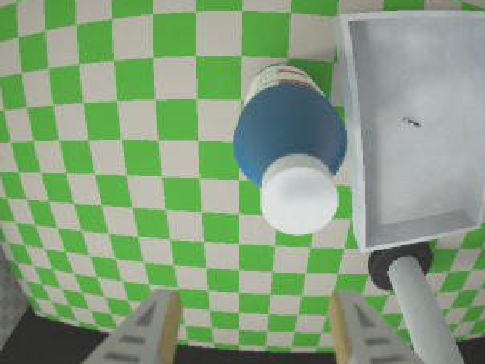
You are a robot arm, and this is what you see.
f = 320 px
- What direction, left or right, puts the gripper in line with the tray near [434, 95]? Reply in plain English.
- In the photo, the tray near [434, 95] is found to the right of the gripper.
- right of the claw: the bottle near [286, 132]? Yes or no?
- Yes
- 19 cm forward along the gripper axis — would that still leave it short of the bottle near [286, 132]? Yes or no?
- No
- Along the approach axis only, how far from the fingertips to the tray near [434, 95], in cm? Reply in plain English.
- The forward offset of the tray near [434, 95] from the gripper's fingertips along the approach axis is 24.4 cm.
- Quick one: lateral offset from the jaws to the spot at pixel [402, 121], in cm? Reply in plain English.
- The arm's lateral step to align the jaws with the spot at pixel [402, 121] is 15.1 cm right.
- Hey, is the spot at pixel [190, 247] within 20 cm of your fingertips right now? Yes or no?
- No
